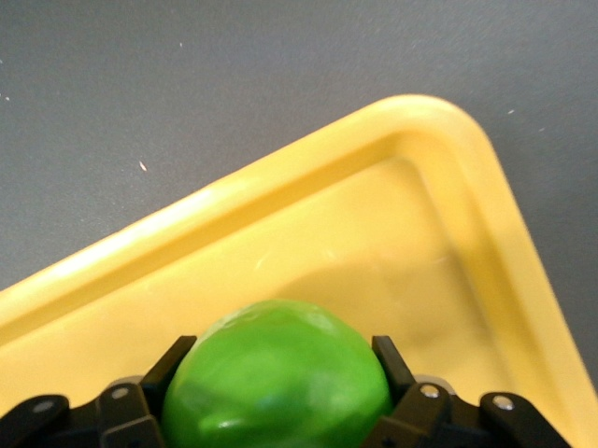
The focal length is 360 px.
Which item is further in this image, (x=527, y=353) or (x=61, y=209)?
(x=61, y=209)

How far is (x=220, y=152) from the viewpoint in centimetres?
18.3

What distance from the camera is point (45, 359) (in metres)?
0.199

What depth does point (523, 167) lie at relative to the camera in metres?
0.179

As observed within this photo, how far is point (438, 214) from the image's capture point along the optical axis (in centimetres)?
17.9

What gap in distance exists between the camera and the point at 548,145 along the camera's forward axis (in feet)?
0.582

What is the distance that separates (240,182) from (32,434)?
10.6cm

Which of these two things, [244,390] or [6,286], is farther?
[6,286]

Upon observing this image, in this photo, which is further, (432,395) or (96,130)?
(96,130)

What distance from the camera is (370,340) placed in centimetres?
19.0

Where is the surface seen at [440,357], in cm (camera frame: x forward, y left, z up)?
(19.0, -7.3, -7.0)

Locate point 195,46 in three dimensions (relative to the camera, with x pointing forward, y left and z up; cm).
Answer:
(17.6, 5.2, 8.8)

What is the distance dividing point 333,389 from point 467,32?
17.0 centimetres

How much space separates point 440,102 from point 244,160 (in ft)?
0.311

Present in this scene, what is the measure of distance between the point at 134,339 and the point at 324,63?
0.175 meters

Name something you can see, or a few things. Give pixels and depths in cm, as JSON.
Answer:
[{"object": "apple", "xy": [275, 373], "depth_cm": 11.2}]

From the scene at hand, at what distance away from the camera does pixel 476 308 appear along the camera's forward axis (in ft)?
0.605

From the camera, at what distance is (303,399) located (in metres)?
0.109
